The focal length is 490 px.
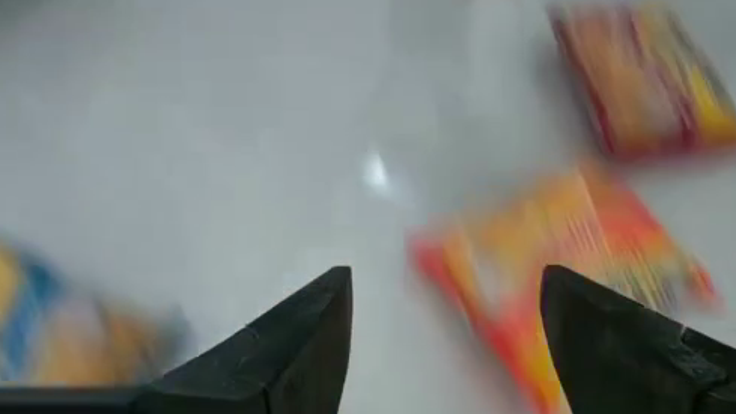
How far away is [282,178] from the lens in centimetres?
30.6

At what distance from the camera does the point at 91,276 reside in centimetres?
26.8

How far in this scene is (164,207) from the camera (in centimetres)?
29.1

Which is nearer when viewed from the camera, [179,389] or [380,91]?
[179,389]

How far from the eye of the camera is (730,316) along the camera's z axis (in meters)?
0.285

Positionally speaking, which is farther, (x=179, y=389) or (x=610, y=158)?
(x=610, y=158)

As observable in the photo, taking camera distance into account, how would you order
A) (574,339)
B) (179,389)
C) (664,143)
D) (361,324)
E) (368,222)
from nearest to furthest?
(179,389) → (574,339) → (361,324) → (368,222) → (664,143)

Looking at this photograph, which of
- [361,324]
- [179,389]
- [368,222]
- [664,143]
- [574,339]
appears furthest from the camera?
[664,143]

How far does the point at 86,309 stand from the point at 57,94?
16.6cm

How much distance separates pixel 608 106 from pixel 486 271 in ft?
0.521

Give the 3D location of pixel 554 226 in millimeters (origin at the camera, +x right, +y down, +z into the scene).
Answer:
(106, 11, 269)

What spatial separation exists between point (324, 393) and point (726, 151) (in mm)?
382

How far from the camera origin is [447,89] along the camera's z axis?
0.356 metres

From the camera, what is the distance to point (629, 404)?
0.227 feet

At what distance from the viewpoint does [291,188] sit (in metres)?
0.303

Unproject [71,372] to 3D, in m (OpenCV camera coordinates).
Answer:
(-0.124, 0.070, 0.214)

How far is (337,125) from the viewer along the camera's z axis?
0.330 meters

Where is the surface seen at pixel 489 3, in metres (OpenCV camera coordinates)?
(0.104, -0.172, 0.406)

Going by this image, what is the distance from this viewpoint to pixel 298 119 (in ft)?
1.081

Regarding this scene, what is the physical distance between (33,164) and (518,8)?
0.370 metres

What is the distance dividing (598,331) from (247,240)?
0.764 ft

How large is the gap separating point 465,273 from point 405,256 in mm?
43

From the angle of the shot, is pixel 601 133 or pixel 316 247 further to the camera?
pixel 601 133
